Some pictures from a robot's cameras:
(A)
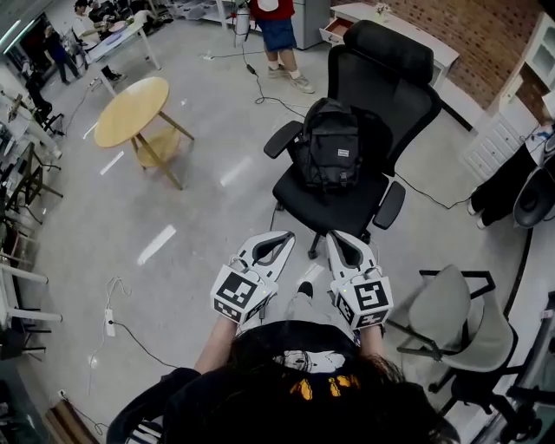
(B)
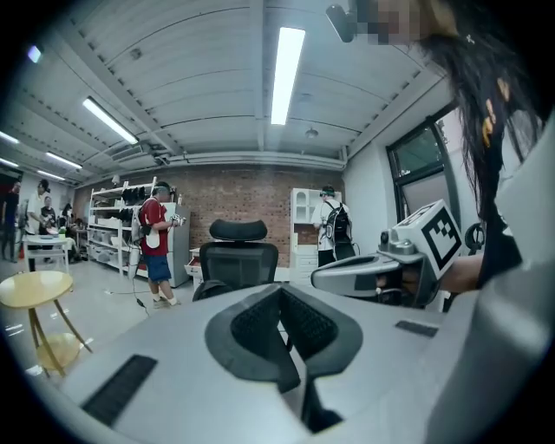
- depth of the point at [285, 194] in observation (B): 2.6 m
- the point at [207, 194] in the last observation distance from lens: 2.5 m
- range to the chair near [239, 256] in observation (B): 0.8 m
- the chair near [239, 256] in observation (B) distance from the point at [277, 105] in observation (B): 1.6 m
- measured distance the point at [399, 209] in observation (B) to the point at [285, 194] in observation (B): 2.1 m
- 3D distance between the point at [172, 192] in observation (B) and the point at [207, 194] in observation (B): 0.9 m
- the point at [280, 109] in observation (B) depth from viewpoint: 1.3 m
